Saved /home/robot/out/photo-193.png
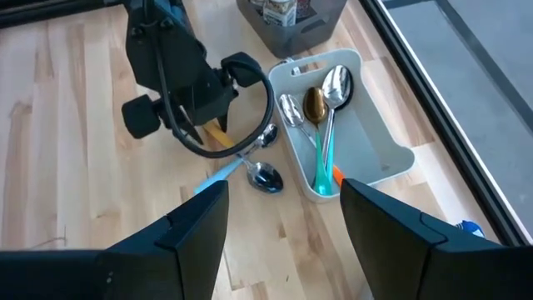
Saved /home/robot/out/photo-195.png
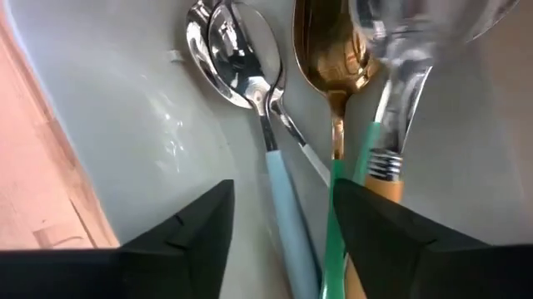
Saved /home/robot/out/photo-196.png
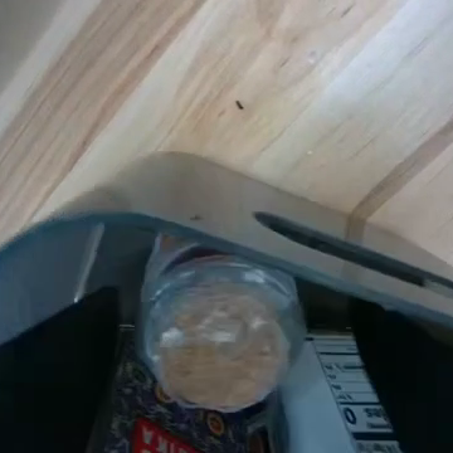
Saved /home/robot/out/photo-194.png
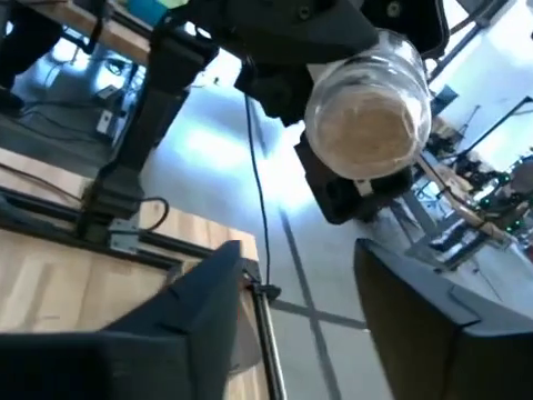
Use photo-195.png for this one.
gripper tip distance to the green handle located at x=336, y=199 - 2 centimetres
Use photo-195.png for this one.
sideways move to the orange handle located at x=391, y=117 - 4 centimetres to the right
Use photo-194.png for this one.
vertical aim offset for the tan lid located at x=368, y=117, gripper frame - 4 centimetres up
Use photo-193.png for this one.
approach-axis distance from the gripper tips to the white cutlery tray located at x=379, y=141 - 27 centimetres
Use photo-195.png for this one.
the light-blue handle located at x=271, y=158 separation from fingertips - 3 centimetres
